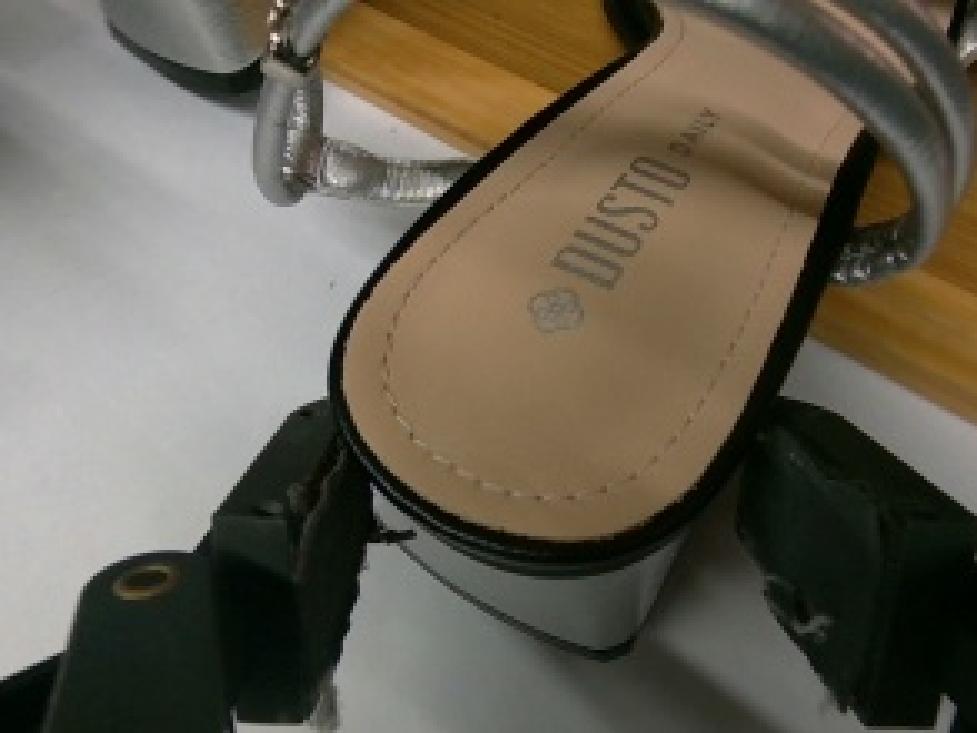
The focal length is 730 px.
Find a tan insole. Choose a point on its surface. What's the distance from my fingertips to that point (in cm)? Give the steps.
Where the fingertips would meet: at (549, 455), depth ≈ 11.2 cm
Tan insole: at (565, 328), depth ≈ 8.5 cm
Ahead = object depth − fingertip depth = 8.5 − 11.2 = -2.7 cm
Right of the fingertips ≈ 0.0 cm
Down from the fingertips ≈ -1.7 cm
Straight-line distance = √(ahead² + right² + down²) = √((-2.7)² + 0.0² + (-1.7)²) = 3.2 cm
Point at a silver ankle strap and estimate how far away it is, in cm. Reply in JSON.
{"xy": [911, 108], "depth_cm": 7.9}
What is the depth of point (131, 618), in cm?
6.1
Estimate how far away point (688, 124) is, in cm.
10.8
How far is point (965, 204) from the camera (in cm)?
15.5
